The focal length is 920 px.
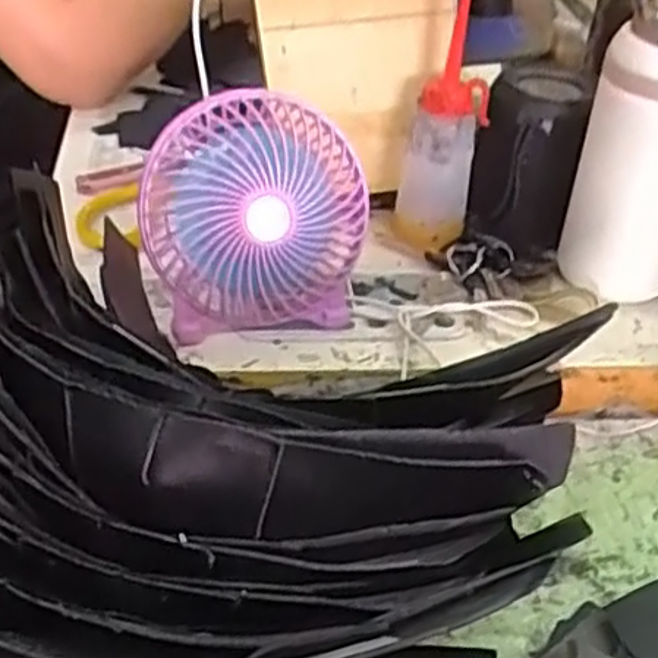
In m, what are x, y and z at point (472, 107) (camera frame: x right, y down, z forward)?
(0.098, -0.150, 0.638)

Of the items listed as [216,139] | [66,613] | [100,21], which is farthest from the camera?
[100,21]

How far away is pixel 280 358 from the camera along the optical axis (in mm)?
551

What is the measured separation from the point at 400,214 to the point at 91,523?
36.6cm

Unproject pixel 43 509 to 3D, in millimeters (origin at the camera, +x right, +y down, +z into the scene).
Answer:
(-118, 75, 382)

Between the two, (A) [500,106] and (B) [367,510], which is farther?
(A) [500,106]

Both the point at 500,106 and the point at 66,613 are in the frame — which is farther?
the point at 500,106

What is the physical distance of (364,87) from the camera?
0.67m

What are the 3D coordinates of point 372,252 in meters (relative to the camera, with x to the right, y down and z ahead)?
(0.031, -0.052, 0.645)

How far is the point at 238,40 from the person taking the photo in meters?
1.05

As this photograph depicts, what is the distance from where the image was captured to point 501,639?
1.398 ft

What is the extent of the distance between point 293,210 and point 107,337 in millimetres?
163

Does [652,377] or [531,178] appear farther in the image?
[531,178]

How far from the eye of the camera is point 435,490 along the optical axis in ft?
1.22

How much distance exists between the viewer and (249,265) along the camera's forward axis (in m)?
0.55

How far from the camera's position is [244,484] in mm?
356

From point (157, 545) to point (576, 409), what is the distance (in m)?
0.32

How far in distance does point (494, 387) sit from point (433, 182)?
0.27 meters

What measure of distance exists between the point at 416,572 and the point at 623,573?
0.15 meters

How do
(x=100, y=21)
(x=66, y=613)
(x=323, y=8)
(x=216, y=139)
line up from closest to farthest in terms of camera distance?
(x=66, y=613)
(x=216, y=139)
(x=323, y=8)
(x=100, y=21)

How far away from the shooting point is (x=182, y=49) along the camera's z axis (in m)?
0.87

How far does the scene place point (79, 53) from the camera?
832 mm

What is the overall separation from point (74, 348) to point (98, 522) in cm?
8.4
